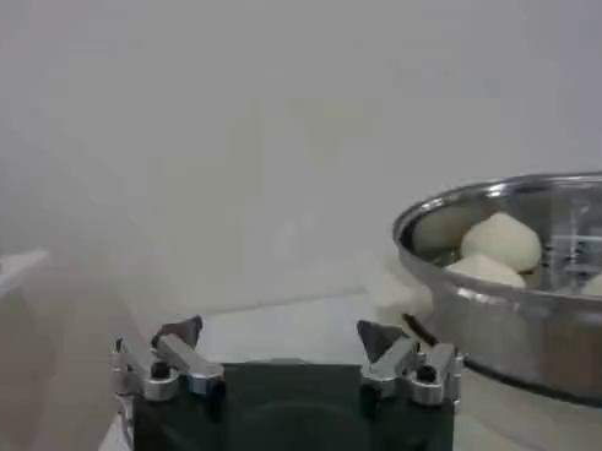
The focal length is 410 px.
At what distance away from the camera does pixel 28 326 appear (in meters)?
0.80

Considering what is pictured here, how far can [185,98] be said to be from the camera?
0.66 metres

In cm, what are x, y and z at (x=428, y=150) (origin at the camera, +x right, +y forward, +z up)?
(20.5, 68.0, 12.3)

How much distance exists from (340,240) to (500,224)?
1.065 feet

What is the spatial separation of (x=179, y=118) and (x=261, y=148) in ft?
0.48

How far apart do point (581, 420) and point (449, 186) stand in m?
0.47

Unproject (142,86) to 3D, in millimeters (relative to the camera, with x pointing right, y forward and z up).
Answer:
(-264, 650, 232)

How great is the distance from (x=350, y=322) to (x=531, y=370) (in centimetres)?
40.2

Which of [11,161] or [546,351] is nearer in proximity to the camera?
[546,351]

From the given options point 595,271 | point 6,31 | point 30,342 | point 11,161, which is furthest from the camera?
point 30,342

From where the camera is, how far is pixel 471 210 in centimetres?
47.6

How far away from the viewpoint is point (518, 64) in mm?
636

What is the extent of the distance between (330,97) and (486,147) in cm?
26.2

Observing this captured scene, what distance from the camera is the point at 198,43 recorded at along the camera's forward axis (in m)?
0.63

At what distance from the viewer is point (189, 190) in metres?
0.70

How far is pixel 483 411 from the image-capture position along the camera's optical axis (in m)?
0.32

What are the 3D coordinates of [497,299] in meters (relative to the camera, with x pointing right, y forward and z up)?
(0.123, 0.267, -0.047)

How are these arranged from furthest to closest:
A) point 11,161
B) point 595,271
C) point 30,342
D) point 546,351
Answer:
point 30,342 → point 11,161 → point 595,271 → point 546,351

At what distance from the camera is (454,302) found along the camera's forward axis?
29.6 centimetres

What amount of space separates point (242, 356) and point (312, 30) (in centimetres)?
51.6

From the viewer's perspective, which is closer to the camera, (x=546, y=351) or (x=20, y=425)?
(x=546, y=351)

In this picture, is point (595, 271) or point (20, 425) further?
point (20, 425)

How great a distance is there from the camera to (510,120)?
0.66 metres
